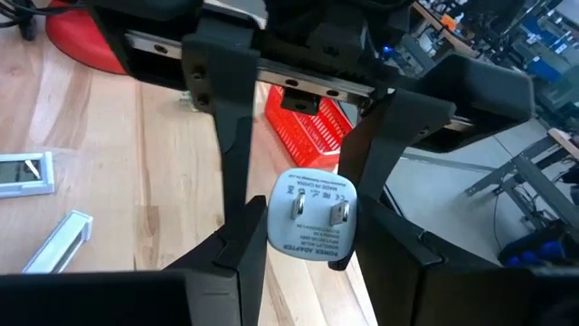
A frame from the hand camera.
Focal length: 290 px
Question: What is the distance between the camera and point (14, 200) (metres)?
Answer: 0.235 m.

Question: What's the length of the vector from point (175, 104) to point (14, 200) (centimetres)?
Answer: 20.3 cm.

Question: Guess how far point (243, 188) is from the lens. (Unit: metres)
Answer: 0.114 m.

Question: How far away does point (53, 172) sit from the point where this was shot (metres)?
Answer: 0.263 m.

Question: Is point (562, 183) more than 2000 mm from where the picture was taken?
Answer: Yes.

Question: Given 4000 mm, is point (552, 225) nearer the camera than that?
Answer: Yes.

